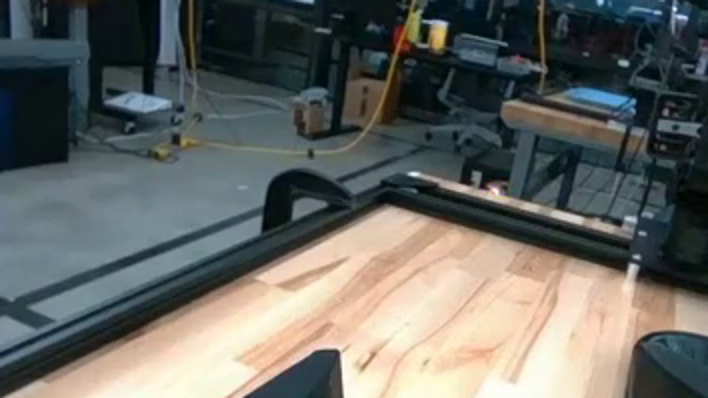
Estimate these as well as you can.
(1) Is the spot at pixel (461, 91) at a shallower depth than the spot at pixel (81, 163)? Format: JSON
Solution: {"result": false}
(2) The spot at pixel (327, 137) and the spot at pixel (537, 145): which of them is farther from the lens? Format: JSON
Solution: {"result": "spot at pixel (327, 137)"}
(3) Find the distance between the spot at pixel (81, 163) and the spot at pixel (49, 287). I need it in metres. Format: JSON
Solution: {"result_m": 1.41}
